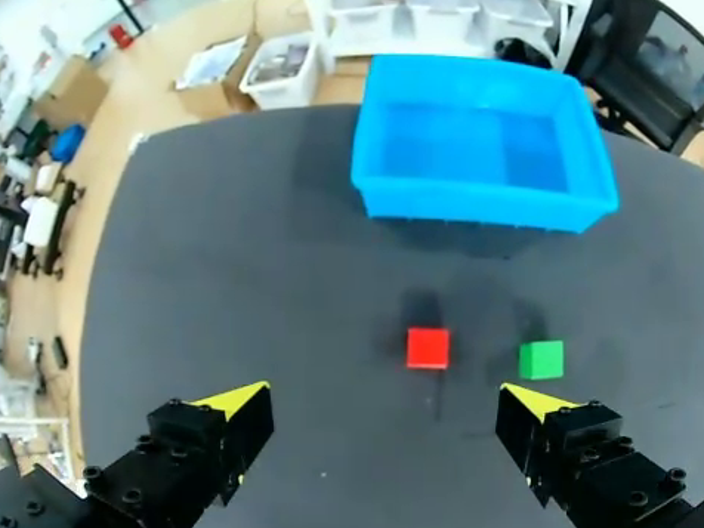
Input: If the red cube seen at (428,343) were mistakenly moved to exactly where the green cube seen at (540,358) is, would it shift to the right or left?
Output: Right
Input: If tape were laid horizontally from the left edge of the picture, which would it reach using less tape, the red cube seen at (428,343) or the green cube seen at (540,358)?
Output: The red cube
